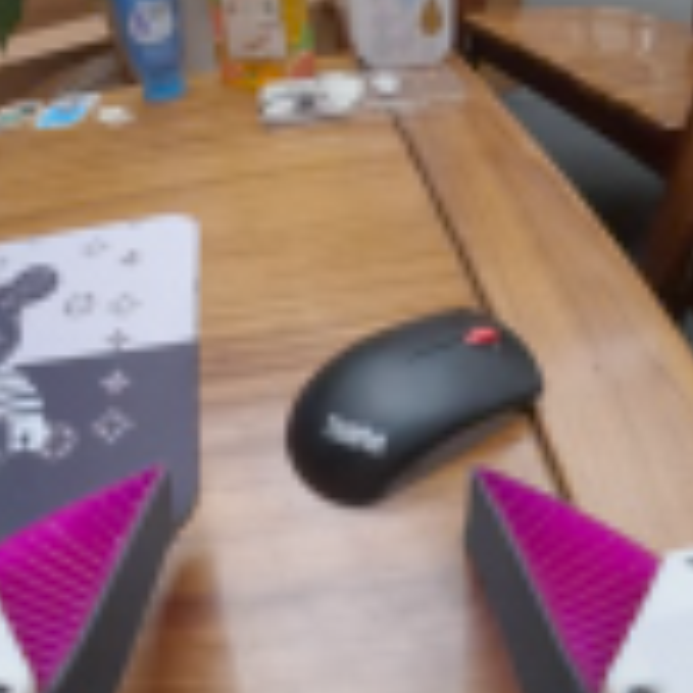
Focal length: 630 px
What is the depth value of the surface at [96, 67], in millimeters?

approximately 1072 mm

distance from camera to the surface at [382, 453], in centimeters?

approximately 21.0 cm

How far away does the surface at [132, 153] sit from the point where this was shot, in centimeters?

approximately 41.3 cm

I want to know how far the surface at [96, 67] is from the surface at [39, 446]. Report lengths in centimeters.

approximately 108.1 cm

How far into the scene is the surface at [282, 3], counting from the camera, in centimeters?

approximately 42.7 cm

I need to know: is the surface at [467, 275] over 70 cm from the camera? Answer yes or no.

no

